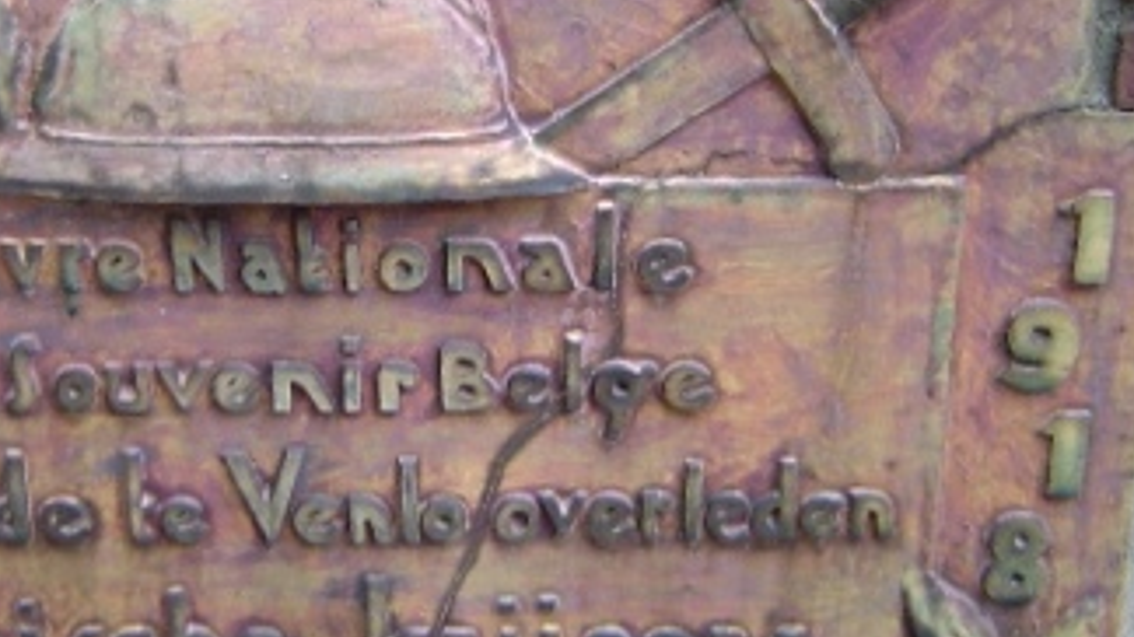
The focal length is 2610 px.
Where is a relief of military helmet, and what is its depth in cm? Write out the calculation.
Location: (278, 68)
Opposite edges: (47, 68), (502, 68)
Size in the image = 502 - 47 = 455 px
Physical size ≈ 19.3 cm
Distance from the camera = focal length × physical size / size in the image = 2610 × 19.3 / 455 = 110.7 cm
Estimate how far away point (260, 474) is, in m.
1.185
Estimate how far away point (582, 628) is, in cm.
120.6
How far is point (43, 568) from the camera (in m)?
1.202
